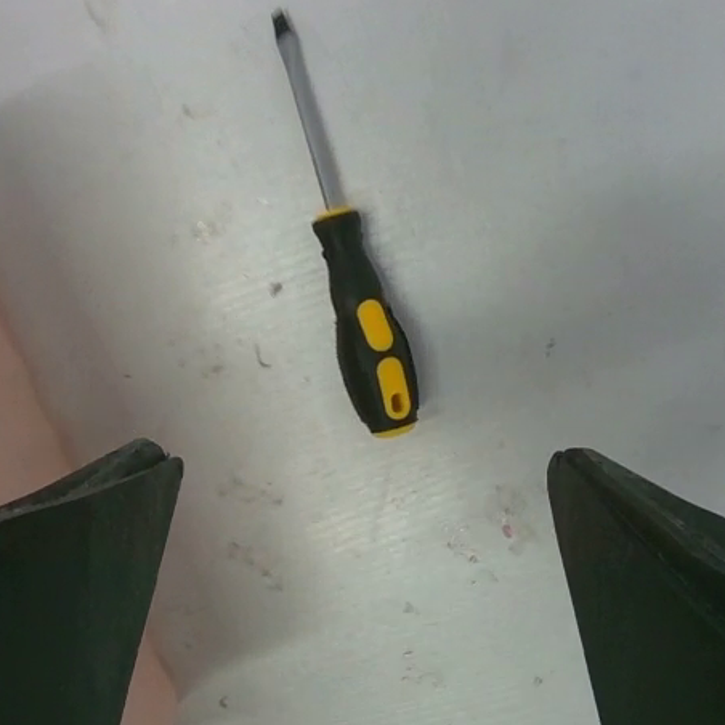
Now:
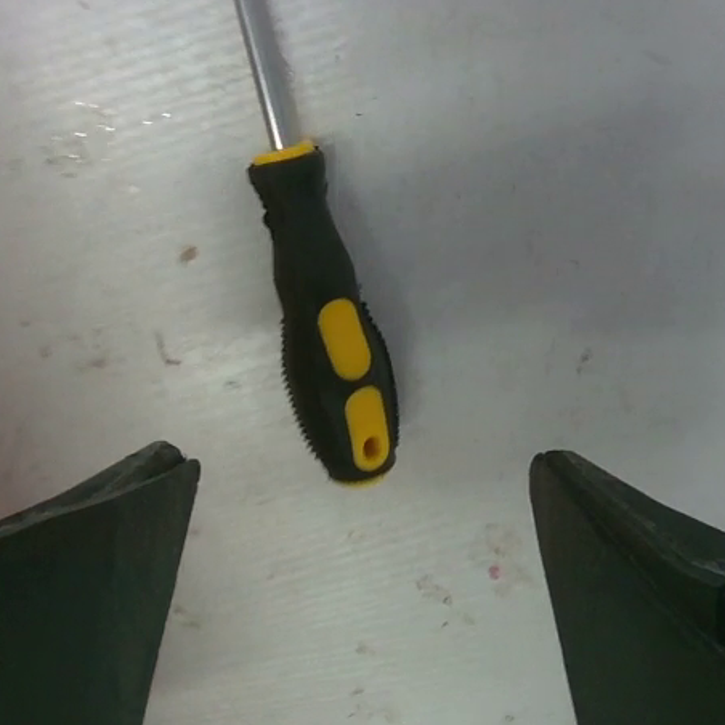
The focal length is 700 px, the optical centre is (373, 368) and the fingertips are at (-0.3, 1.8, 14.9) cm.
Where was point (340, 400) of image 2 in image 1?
[373, 365]
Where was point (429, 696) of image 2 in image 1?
[467, 658]
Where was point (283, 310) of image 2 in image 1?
[335, 315]
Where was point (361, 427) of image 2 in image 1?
[389, 386]
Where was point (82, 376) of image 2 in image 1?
[206, 379]
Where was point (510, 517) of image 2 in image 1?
[515, 479]
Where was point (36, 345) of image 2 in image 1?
[177, 358]
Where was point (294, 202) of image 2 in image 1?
[341, 242]
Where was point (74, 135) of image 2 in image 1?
[209, 219]
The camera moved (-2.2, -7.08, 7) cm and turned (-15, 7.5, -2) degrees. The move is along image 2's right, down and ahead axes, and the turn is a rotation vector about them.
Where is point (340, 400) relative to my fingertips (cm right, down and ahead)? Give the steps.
Same point in image 1: (373, 365)
Lens distortion: small
Corrected for the turn = (373, 365) rotated by (15, -7.5, 2) degrees = (282, 174)
Disparity in y = 174 − 400 = -226 px
Pixels from centre = 174 − 368 = -194 px
Depth = (focal length × move down − pixels from centre × move ahead) ÷ disparity = (700 × (-7.08) − (-194) × 7) ÷ (-226) = (-4956 − (-1358)) ÷ (-226) = -3598 ÷ (-226) = 15.9 cm
Right of the camera = (x − centre x) × depth ÷ focal length = (340 − 373) × 15.9 ÷ 700 = -0.7 cm
Down from the camera = (y − centre y) × depth ÷ focal length = (400 − 368) × 15.9 ÷ 700 = 0.7 cm
From the fingertips = (right, down, depth) − fingertips = (-0.7, 0.7, 15.9) − (-0.3, 1.8, 14.9) = (-0.4, -1.1, 1.0) cm
Between the fingers? maybe
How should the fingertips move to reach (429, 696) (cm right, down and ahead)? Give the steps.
Same point in image 1: (467, 658)
Lens distortion: small
Corrected for the turn = (467, 658) rotated by (15, -7.5, 2) degrees = (365, 460)
Disparity in y = 460 − 696 = -236 px
Pixels from centre = 460 − 368 = 92 px
Depth = (focal length × move down − pixels from centre × move ahead) ÷ disparity = (700 × (-7.08) − 92 × 7) ÷ (-236) = (-4956 − 644) ÷ (-236) = -5600 ÷ (-236) = 23.7 cm
Right of the camera = (x − centre x) × depth ÷ focal length = (429 − 373) × 23.7 ÷ 700 = 1.9 cm
Down from the camera = (y − centre y) × depth ÷ focal length = (696 − 368) × 23.7 ÷ 700 = 11.1 cm
From the fingertips = (right, down, depth) − fingertips = (1.9, 11.1, 23.7) − (-0.3, 1.8, 14.9) = (2.2, 9.3, 8.8) cm
Between the fingers? no
